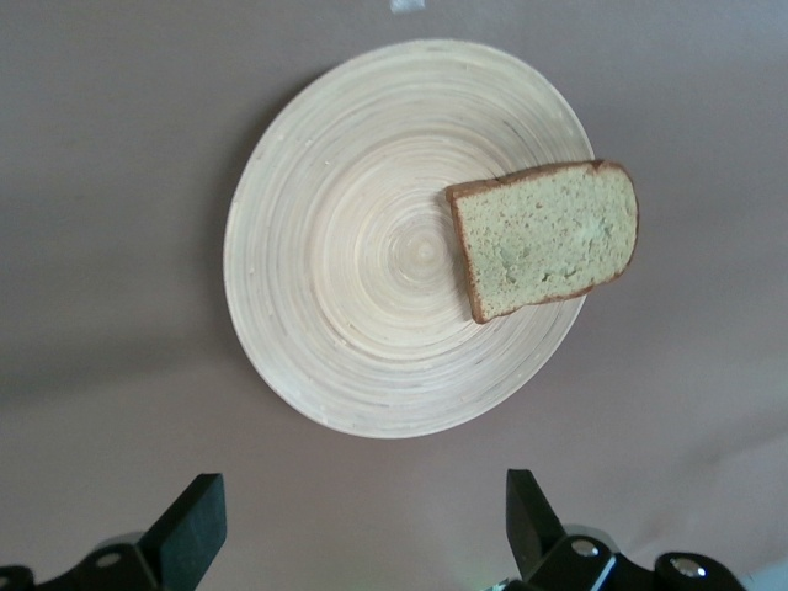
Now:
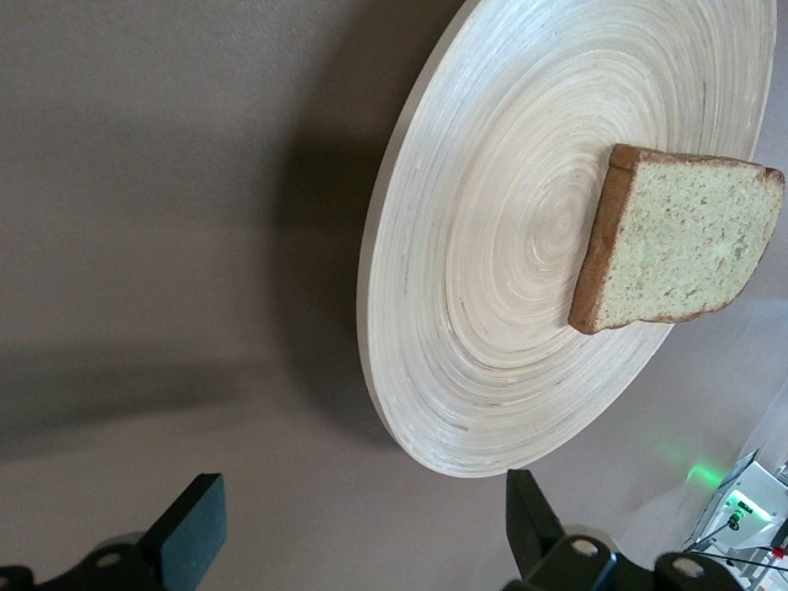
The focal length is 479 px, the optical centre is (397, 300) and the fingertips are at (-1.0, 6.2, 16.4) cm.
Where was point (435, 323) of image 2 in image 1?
[328, 342]
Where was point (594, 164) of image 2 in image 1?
[432, 206]
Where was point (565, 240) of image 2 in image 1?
[435, 262]
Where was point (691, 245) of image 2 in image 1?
[547, 239]
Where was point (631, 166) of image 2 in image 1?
[452, 203]
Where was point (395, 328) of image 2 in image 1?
[284, 353]
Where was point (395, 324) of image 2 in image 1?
[283, 351]
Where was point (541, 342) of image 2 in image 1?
[449, 335]
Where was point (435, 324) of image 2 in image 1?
[328, 343]
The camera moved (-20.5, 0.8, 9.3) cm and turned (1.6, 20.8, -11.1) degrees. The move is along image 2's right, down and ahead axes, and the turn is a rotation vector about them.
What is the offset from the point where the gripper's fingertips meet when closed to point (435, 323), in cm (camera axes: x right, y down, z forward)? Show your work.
Match in image 1: (328, 342)
Lens distortion: small
Without the rotation = (328, 342) rotated by (-1.6, -20.8, 11.1) degrees = (123, 328)
Disparity in x = 123 - 435 = -312 px
Pixels from centre = 123 - 397 = -274 px
Depth = (focal length · move right - pixels from centre · move ahead) / disparity = (479 · (-20.5) - (-274) · 9.3) / (-312) = (-9819.5 - (-2548.2)) / (-312) = -7271.3 / (-312) = 23.3 cm
Right of the camera = (x - centre x) · depth / focal length = (435 - 397) · 23.3 / 479 = 1.8 cm
Down from the camera = (y - centre y) · depth / focal length = (323 - 300) · 23.3 / 479 = 1.1 cm
From the fingertips = (right, down, depth) - fingertips = (1.8, 1.1, 23.3) - (-1.0, 6.2, 16.4) = (2.8, -5.1, 6.9) cm
Would closing now pinch that exact spot? no
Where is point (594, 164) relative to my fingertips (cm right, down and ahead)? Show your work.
Match in image 1: (432, 206)
Lens distortion: small
Without the rotation = (432, 206) rotated by (-1.6, -20.8, 11.1) degrees = (273, 208)
Disparity in x = 273 - 594 = -321 px
Pixels from centre = 273 - 397 = -124 px
Depth = (focal length · move right - pixels from centre · move ahead) / disparity = (479 · (-20.5) - (-124) · 9.3) / (-321) = (-9819.5 - (-1153.2)) / (-321) = -8666.3 / (-321) = 27.0 cm
Right of the camera ≈ 11.2 cm
Down from the camera ≈ -7.8 cm
From the fingertips = (right, down, depth) - fingertips = (11.2, -7.8, 27.0) - (-1.0, 6.2, 16.4) = (12.2, -14.0, 10.6) cm
Would closing now pinch that exact spot? no
